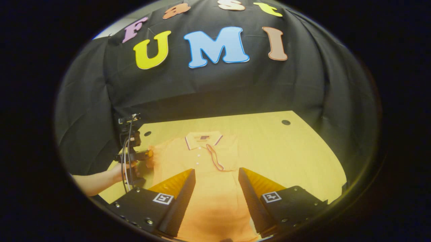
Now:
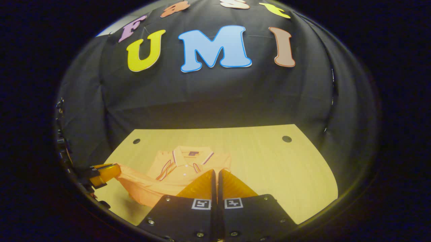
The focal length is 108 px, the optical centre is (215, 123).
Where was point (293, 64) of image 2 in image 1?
[285, 58]
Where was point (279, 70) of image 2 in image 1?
[273, 63]
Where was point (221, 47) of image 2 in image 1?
[223, 46]
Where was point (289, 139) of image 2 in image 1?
[288, 123]
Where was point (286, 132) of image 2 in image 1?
[285, 117]
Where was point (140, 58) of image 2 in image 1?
[149, 57]
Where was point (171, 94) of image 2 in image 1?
[180, 88]
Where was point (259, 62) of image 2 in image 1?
[255, 57]
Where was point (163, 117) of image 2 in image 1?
[172, 110]
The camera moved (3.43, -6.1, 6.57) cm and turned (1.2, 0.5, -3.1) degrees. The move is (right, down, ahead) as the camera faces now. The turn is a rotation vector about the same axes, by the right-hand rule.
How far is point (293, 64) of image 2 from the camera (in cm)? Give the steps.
In image 1: (285, 58)
Lens distortion: too large to triangulate
Depth ~ 39.1 cm
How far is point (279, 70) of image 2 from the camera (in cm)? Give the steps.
In image 1: (273, 63)
Lens distortion: too large to triangulate
Depth ~ 42.8 cm
